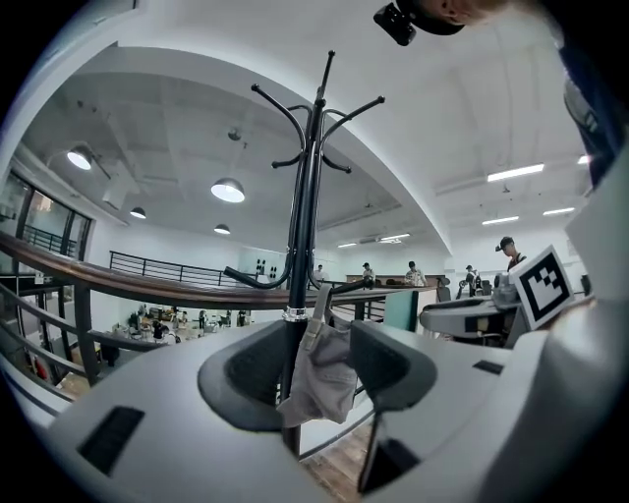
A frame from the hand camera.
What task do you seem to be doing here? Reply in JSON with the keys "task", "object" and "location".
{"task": "hanging up or taking down a bag-like fabric item", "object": "grey fabric item with a strap", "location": "black coat rack"}
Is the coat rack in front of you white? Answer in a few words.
No, it's black.
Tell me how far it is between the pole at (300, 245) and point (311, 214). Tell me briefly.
My estimate is 0.07m.
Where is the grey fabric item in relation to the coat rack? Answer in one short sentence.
The grey fabric item is hanging on a low hook of the coat rack.
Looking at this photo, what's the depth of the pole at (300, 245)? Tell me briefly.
Depth: 0.28m.
